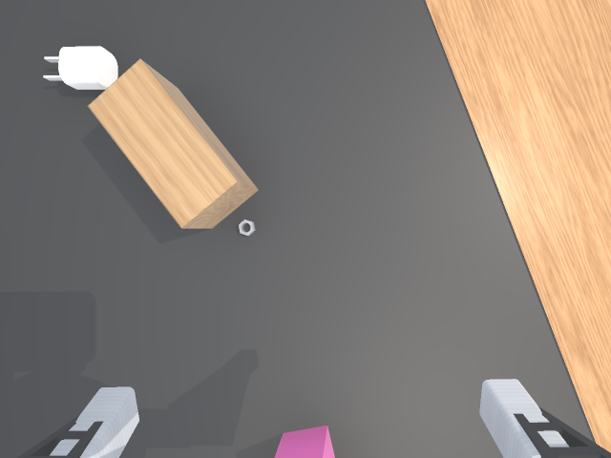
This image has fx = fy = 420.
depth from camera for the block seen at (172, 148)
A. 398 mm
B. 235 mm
B.
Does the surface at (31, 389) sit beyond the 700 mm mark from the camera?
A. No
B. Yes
A.
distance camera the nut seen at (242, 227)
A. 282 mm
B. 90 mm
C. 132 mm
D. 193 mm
A.
